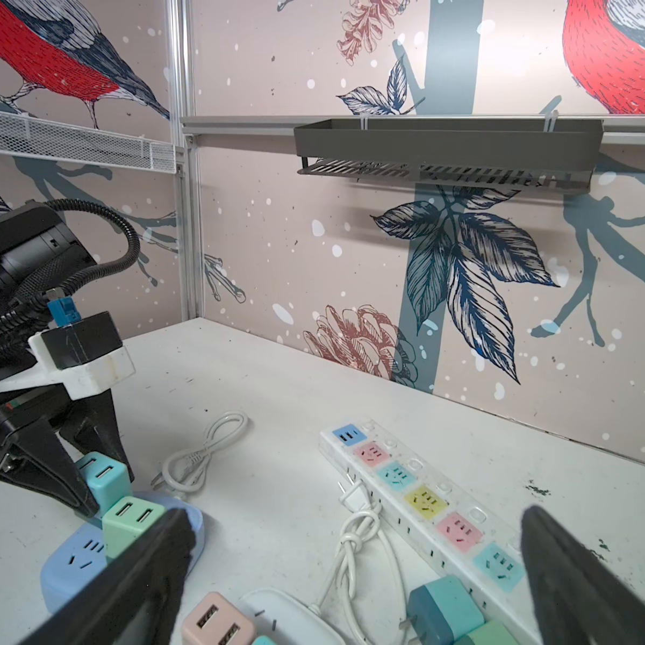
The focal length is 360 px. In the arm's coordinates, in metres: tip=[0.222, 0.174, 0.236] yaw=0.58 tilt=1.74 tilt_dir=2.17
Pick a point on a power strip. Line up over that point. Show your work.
Power strip: at (459, 536)
Going straight down, the gripper lands: below the picture
Gap right in the picture ≈ 0.120 m
Gap up in the picture ≈ 0.192 m
Picture right, in the arm's axes = (cos(yaw), sin(yaw)) = (cos(0.58), sin(0.58)) = (0.836, 0.548)
Picture up, in the arm's axes = (-sin(yaw), cos(yaw)) = (-0.548, 0.836)
Move = gap right * picture right + gap up * picture up = 0.120 * (0.836, 0.548) + 0.192 * (-0.548, 0.836) = (-0.005, 0.226) m
Target = tip + move = (0.222, 0.174) + (-0.005, 0.226) = (0.217, 0.400) m
Length of the move = sqrt((-0.005)^2 + 0.226^2) = 0.226 m
Lined up already (within 0.02 m)? 0.226 >= 0.02, so no
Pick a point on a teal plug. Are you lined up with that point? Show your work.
Teal plug: at (104, 473)
Going straight down, the gripper lands: below the picture
Gap right in the picture ≈ -0.182 m
Gap up in the picture ≈ 0.165 m
Picture right, in the arm's axes = (cos(yaw), sin(yaw)) = (cos(0.58), sin(0.58)) = (0.836, 0.548)
Picture up, in the arm's axes = (-sin(yaw), cos(yaw)) = (-0.548, 0.836)
Move = gap right * picture right + gap up * picture up = -0.182 * (0.836, 0.548) + 0.165 * (-0.548, 0.836) = (-0.243, 0.038) m
Target = tip + move = (0.222, 0.174) + (-0.243, 0.038) = (-0.021, 0.212) m
Length of the move = sqrt((-0.243)^2 + 0.038^2) = 0.246 m
Lined up (within 0.02 m)? 0.246 >= 0.02, so no
